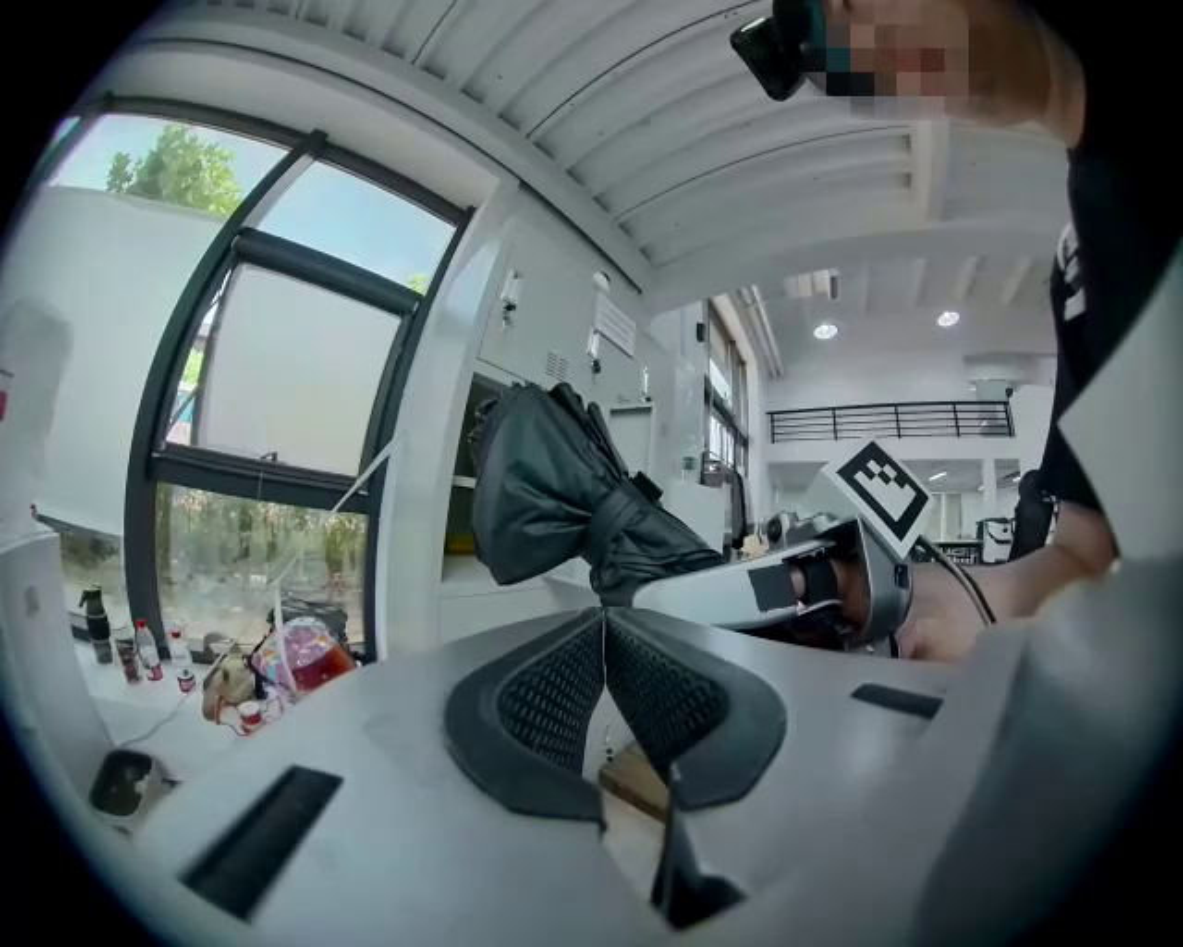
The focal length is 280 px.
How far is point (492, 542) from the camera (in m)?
0.17
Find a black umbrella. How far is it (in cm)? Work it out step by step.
Location: (557, 498)
Edge pixels: (494, 574), (624, 465)
Span in the image = √((624 − 494)² + (574 − 465)²) = 170 px
Actual span ≈ 11.0 cm
Distance from the camera = focal length × actual span ÷ span in the image = 280 × 11.0 ÷ 170 = 18.1 cm
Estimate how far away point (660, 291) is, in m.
1.78
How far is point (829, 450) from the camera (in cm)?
504.9
